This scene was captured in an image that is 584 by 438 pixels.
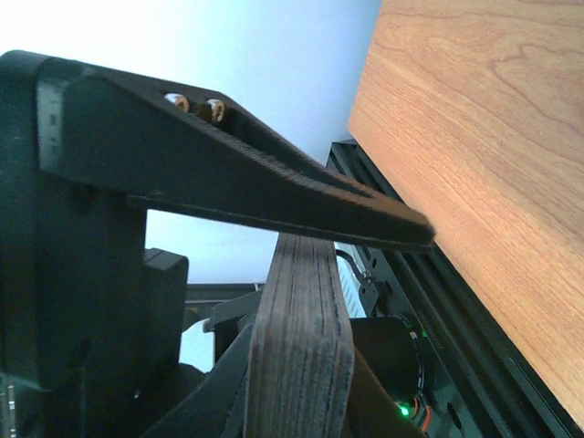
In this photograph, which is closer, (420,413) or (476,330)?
(476,330)

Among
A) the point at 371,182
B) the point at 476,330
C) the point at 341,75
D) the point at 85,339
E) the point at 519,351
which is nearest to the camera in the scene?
the point at 85,339

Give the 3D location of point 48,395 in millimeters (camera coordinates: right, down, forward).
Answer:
(-61, 44, 88)

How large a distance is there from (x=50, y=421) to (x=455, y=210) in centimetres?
23.3

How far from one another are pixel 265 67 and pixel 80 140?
39.6cm

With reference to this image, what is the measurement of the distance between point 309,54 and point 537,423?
15.54 inches

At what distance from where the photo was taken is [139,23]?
14.65 inches

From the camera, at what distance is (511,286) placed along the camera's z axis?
0.632ft

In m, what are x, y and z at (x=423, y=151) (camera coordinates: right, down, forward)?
(0.102, -0.051, 0.276)

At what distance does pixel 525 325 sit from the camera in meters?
0.184

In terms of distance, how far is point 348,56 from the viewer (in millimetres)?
426

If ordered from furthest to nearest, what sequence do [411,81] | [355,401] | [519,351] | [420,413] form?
[411,81] → [420,413] → [519,351] → [355,401]

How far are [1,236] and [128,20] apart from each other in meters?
0.388

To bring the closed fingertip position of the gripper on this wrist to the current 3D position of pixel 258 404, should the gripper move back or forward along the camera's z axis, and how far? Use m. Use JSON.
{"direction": "back", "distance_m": 0.042}

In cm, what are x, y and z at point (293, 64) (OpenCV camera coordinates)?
(0.1, -18.2, 42.2)

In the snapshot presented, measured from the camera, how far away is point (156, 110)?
61mm

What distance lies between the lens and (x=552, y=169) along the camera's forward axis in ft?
0.566

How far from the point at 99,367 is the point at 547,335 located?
0.192 m

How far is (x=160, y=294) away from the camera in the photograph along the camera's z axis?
124 millimetres

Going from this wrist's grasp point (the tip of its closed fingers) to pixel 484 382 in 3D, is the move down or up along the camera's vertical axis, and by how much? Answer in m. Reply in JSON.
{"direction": "down", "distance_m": 0.064}

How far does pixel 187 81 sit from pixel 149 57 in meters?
0.047

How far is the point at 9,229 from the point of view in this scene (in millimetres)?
64

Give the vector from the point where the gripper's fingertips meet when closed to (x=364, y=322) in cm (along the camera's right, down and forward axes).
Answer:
(5.3, 4.5, 17.3)

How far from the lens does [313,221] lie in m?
0.071

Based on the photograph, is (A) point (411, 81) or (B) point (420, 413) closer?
(B) point (420, 413)

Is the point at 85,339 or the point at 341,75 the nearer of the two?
the point at 85,339

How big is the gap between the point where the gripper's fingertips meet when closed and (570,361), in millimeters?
144
